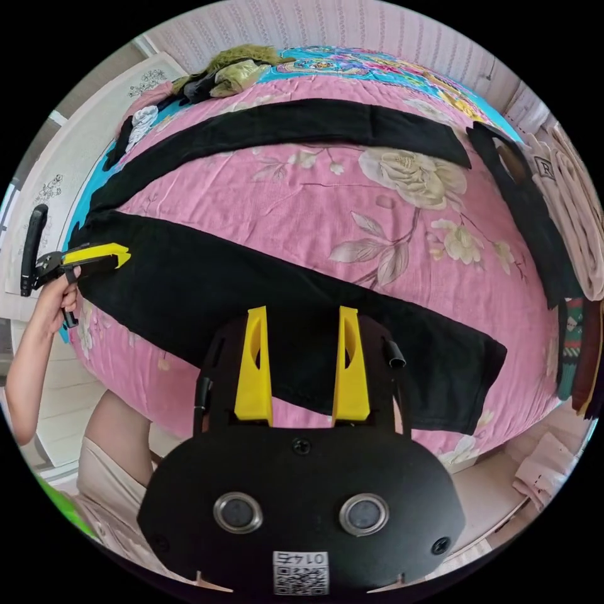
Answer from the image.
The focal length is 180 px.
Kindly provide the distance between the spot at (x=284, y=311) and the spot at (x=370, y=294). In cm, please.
9.9 centimetres
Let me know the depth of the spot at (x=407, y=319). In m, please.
0.181 metres
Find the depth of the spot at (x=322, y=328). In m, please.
0.191 metres
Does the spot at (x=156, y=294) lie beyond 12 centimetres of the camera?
yes
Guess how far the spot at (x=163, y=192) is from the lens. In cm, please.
25.1 centimetres
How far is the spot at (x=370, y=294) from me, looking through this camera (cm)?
19.0 centimetres
